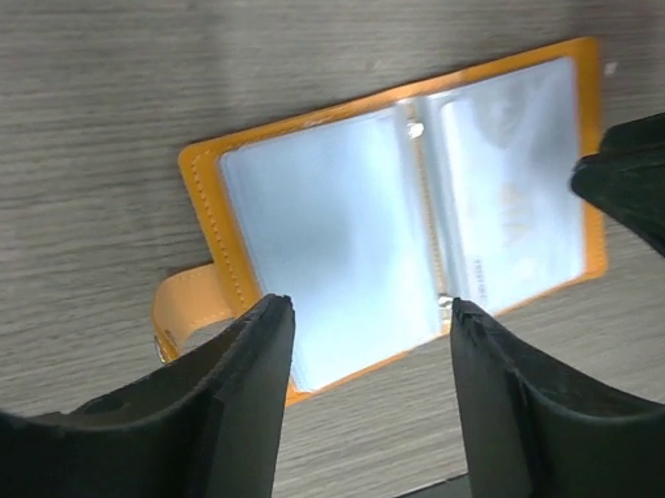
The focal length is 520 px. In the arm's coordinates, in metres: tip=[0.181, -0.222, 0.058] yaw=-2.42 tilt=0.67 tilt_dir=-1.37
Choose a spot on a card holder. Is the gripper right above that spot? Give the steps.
Card holder: pixel (390, 205)
Where the gripper would land: (330, 268)
Gap right in the image ≈ 0.023 m
Gap up in the image ≈ 0.021 m
Image right, in the arm's axes = (cos(yaw), sin(yaw)) = (cos(-2.42), sin(-2.42)) = (-0.751, -0.661)
Image up, in the arm's axes = (-sin(yaw), cos(yaw)) = (0.661, -0.751)
Move = gap right × image right + gap up × image up = 0.023 × (-0.751, -0.661) + 0.021 × (0.661, -0.751) = (-0.003, -0.031) m
New position = tip + move = (0.181, -0.222) + (-0.003, -0.031) = (0.178, -0.253) m
Length of the move = √((-0.003)² + (-0.031)²) = 0.031 m
Lined up (within 0.02 m)? 0.031 ≥ 0.02, so no
